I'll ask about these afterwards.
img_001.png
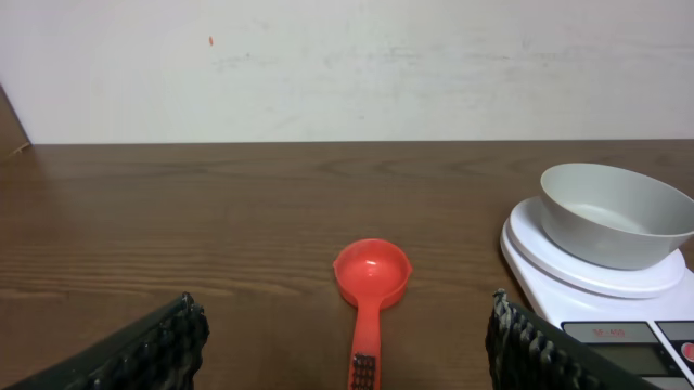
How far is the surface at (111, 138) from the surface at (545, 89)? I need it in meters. 0.745 m.
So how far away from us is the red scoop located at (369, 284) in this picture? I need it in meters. 0.318 m.
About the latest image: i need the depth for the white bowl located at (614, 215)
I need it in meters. 0.348 m.
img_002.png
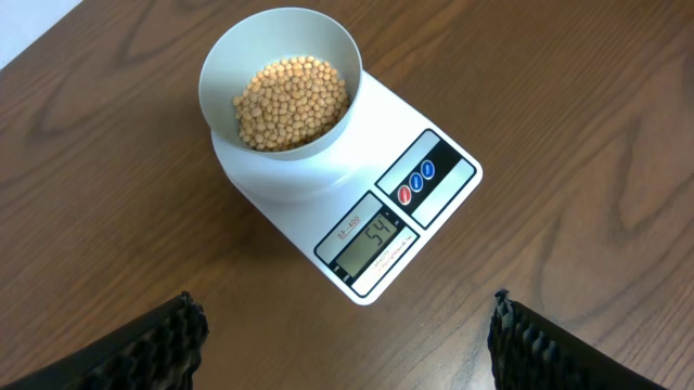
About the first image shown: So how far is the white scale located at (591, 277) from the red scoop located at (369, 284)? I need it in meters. 0.183 m.
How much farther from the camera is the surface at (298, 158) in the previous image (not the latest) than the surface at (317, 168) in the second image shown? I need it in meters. 0.283 m.
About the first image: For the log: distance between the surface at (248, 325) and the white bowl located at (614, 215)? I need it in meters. 0.363 m.
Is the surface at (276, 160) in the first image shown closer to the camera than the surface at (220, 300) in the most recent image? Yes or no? No.
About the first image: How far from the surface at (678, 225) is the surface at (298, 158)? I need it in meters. 0.456 m.
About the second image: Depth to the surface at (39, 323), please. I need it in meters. 0.307 m.
